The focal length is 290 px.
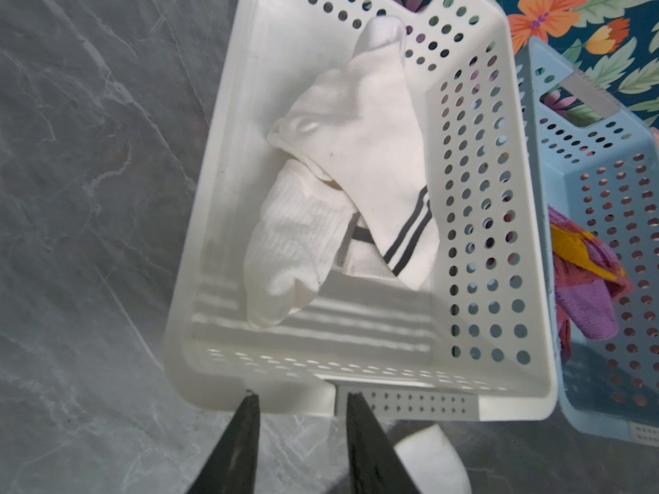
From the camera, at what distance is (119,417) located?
0.467 ft

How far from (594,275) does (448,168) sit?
0.14m

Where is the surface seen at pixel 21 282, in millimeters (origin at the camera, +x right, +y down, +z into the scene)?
(-159, 17, 136)

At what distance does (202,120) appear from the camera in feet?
0.66

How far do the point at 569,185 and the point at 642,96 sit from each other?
0.461 ft

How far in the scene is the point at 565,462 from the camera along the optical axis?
11.28 inches

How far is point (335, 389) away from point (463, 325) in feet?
0.49

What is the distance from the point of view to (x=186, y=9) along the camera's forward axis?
0.21 m

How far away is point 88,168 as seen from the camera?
0.16m

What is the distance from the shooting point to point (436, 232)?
0.23 metres

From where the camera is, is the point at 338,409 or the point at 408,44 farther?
the point at 408,44

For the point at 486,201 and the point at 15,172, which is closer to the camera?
the point at 15,172

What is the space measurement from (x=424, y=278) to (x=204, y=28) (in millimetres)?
251

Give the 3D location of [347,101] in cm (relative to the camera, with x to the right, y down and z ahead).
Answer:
(1.1, -8.9, 18.9)

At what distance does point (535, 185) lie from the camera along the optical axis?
0.726 feet

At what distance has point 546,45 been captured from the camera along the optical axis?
0.28 m

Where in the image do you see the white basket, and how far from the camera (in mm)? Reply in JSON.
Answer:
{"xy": [195, 254], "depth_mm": 100}

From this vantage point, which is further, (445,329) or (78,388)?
(445,329)
